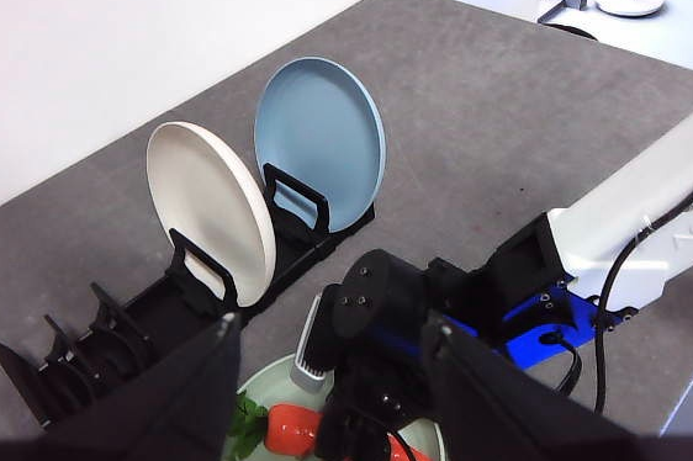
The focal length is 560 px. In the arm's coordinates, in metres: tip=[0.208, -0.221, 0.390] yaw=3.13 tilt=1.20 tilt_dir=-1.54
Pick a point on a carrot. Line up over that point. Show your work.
Carrot: at (295, 429)
Where the gripper would land: below the image
Error right in the image ≈ -0.071 m
Error up in the image ≈ 0.155 m
Image right, in the arm's axes = (cos(yaw), sin(yaw)) = (cos(3.13), sin(3.13)) = (-1.000, 0.012)
Image up, in the arm's axes = (-sin(yaw), cos(yaw)) = (-0.012, -1.000)
Move = error right × image right + error up × image up = -0.071 × (-1.000, 0.012) + 0.155 × (-0.012, -1.000) = (0.069, -0.156) m
Target = tip + move = (0.208, -0.221) + (0.069, -0.156) = (0.277, -0.377) m
Length of the move = √(0.069² + (-0.156)²) = 0.171 m
Lined up to begin with (within 0.02 m)? 0.171 ≥ 0.02, so no
